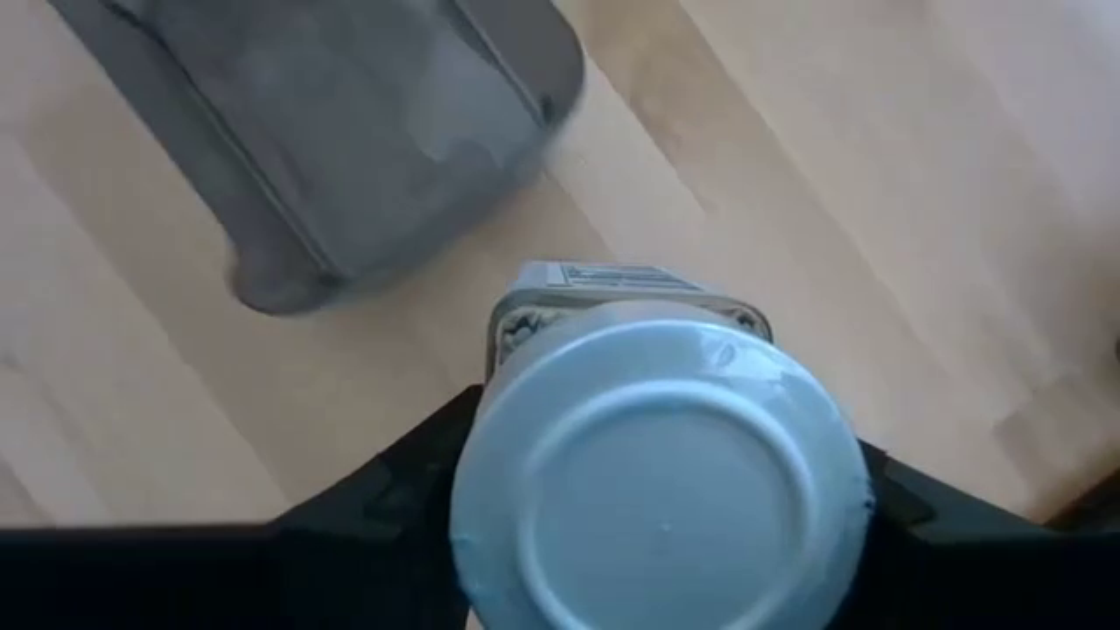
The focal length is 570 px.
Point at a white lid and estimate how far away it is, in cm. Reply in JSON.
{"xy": [662, 497], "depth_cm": 6.1}
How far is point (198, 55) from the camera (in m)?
0.26
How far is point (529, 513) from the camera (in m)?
0.06
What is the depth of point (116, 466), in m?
0.26
